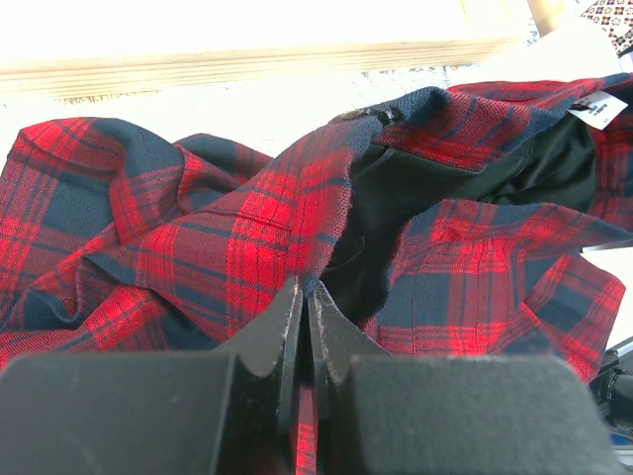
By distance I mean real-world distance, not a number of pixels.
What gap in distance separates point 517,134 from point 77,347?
248 millimetres

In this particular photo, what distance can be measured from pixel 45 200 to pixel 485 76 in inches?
17.13

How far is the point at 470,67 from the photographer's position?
42.8cm

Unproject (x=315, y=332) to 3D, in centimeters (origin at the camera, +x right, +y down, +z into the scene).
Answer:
(0.2, 2.2, 9.5)

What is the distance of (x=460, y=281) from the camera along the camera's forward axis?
0.301m

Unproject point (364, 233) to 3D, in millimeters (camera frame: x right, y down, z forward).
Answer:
(30, -4, 207)

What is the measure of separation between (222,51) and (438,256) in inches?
8.43

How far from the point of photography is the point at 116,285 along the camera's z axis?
23.8 centimetres

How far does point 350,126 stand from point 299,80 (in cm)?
22.5

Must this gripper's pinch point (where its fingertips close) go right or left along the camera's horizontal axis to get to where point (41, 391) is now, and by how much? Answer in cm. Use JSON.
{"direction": "left", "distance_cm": 2.1}

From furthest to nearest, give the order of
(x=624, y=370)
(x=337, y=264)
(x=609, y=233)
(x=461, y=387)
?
(x=624, y=370)
(x=609, y=233)
(x=337, y=264)
(x=461, y=387)

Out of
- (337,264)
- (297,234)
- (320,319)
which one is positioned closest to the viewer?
(320,319)

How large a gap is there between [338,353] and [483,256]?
260mm

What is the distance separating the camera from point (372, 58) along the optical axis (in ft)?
1.128

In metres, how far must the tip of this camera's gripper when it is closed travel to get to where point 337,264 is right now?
0.053

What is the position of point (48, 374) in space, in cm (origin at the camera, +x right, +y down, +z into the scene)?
(-2.2, 1.1, 3.3)

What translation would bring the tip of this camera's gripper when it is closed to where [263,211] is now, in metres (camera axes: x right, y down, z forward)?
(-0.017, -0.030, 0.012)

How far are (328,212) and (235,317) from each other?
0.067 m

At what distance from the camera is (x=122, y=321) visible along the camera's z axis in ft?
0.724

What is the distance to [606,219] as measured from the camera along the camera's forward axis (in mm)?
328

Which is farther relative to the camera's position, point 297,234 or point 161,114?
point 161,114

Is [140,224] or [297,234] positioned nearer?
[297,234]

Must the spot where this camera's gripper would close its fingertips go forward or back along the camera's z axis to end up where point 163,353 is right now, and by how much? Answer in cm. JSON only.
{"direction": "back", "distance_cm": 11.5}

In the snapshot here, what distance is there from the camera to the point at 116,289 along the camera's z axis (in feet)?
0.766

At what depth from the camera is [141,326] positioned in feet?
0.742

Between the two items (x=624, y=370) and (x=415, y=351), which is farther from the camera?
(x=624, y=370)

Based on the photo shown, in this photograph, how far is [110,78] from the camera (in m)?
0.256
